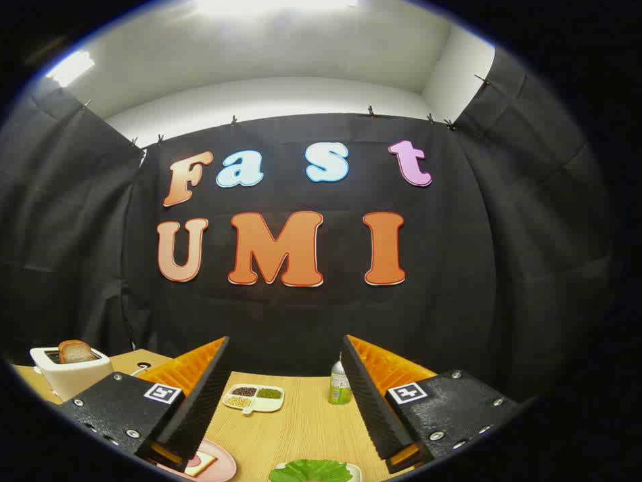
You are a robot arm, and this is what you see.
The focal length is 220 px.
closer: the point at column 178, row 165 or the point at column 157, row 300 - the point at column 157, row 300
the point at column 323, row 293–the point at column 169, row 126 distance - 1.749 metres
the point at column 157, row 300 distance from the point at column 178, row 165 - 0.883 metres
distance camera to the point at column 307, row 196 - 0.919 metres
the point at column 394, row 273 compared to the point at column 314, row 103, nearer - the point at column 394, row 273
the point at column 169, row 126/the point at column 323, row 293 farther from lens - the point at column 169, row 126
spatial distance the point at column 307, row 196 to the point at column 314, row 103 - 0.953 metres
